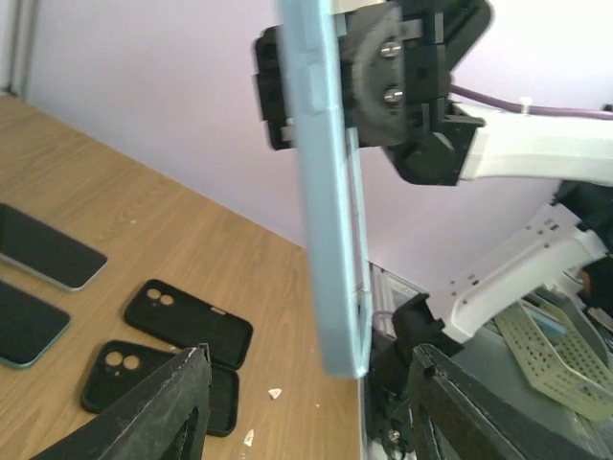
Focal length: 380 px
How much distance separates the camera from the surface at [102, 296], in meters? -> 0.435 meters.
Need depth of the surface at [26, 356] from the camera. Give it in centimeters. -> 34.1 centimeters.
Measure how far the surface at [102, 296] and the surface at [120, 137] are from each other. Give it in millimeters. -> 406 millimeters.
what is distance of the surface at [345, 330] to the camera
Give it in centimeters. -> 10.6 centimeters.
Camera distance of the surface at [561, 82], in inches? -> 24.3 inches.
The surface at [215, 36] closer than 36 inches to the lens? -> Yes.
